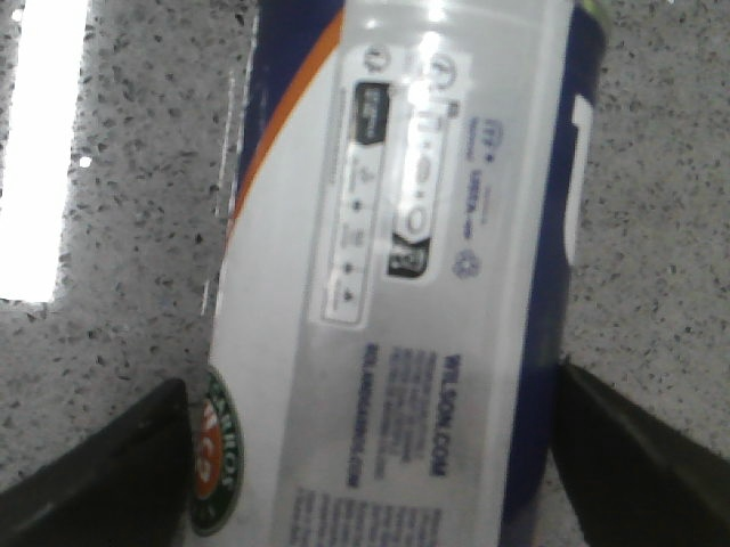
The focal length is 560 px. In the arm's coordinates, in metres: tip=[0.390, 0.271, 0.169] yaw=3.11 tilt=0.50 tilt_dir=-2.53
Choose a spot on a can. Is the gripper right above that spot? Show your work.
Can: pixel (402, 250)
Going straight down, the gripper lands at: (375, 414)
Gap right in the picture ≈ -0.008 m (as if seen from straight overhead; perspective puts the point's pixel right of the landing spot)
Gap up in the picture ≈ 0.036 m
Picture right, in the arm's axes = (cos(yaw), sin(yaw)) = (cos(3.11), sin(3.11)) = (-1.000, 0.032)
Picture up, in the arm's axes = (-sin(yaw), cos(yaw)) = (-0.032, -1.000)
Move = gap right * picture right + gap up * picture up = -0.008 * (-1.000, 0.032) + 0.036 * (-0.032, -1.000) = (0.007, -0.036) m
Goal = tip + move = (0.390, 0.271) + (0.007, -0.036) = (0.397, 0.235) m
Distance to move = sqrt(0.007^2 + (-0.036)^2) = 0.037 m
Lined up (within 0.02 m)? 0.037 >= 0.02, so no
